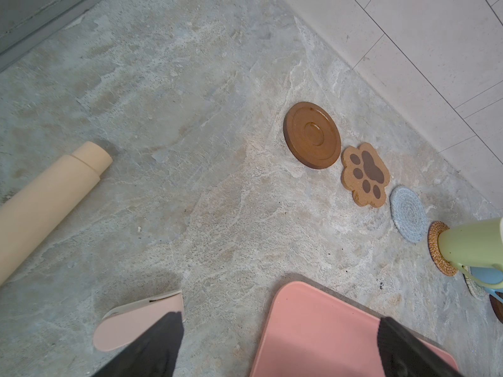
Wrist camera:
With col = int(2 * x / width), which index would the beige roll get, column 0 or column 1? Column 0.
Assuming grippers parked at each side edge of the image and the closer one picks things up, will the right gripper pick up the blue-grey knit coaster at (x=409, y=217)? Yes.
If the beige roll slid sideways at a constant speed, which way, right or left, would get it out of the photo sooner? Left.
